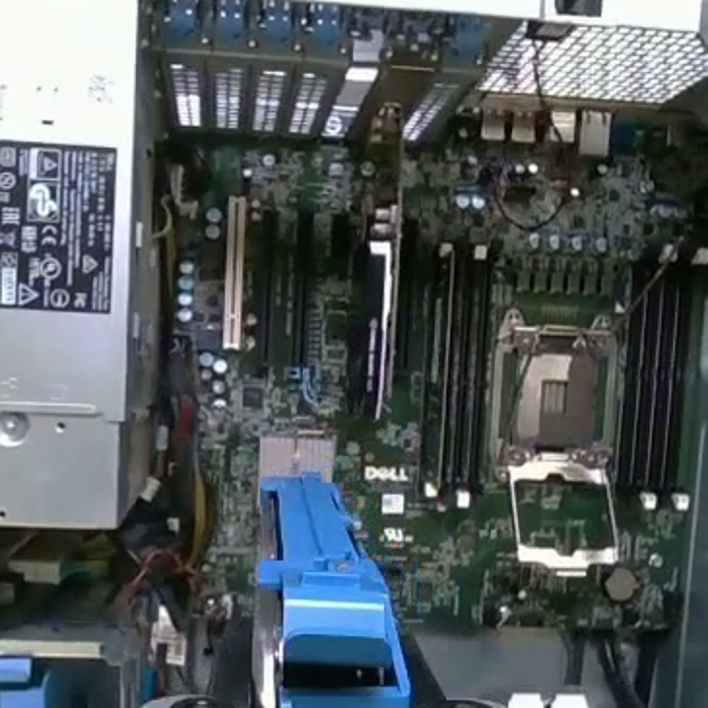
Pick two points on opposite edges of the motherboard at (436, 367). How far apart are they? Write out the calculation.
Physical span ≈ 28.4 cm
Opposite edges: (432, 621), (441, 147)
Apparent span = √((441 - 432)² + (621 - 147)²) = 474 px
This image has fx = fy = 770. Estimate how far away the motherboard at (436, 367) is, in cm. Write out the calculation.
Depth = focal length · physical span / apparent span = 770 · 28.4 / 474 = 46.1 cm
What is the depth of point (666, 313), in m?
0.464
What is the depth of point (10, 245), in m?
0.296
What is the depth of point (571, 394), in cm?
46.5
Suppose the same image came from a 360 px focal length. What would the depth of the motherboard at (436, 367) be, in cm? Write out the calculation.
Depth = focal length · physical span / apparent span = 360 · 28.4 / 474 = 21.6 cm
